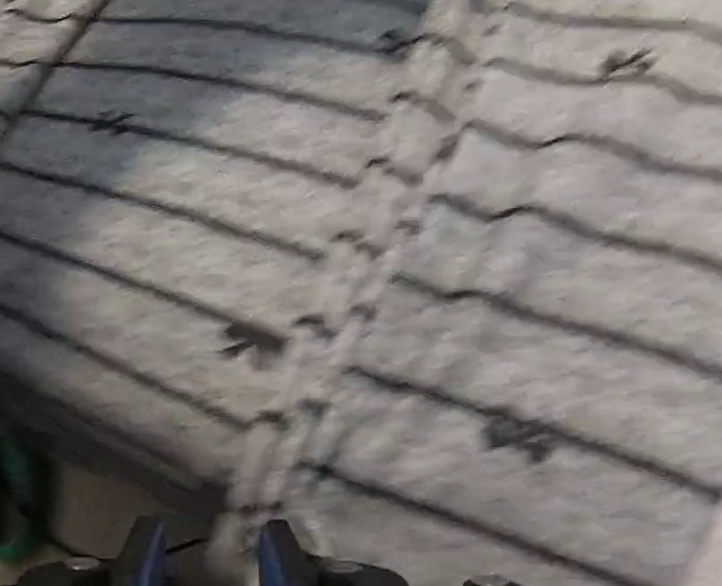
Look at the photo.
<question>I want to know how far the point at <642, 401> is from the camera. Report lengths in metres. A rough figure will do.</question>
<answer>about 0.14 m</answer>
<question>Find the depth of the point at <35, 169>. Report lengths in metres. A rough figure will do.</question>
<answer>about 0.21 m</answer>
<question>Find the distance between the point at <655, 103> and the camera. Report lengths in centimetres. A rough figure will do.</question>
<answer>about 16 cm</answer>
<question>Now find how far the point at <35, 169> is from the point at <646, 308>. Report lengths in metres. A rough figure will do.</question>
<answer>about 0.20 m</answer>
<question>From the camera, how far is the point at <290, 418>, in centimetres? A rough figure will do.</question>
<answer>about 16 cm</answer>
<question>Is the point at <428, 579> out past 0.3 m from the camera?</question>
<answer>no</answer>
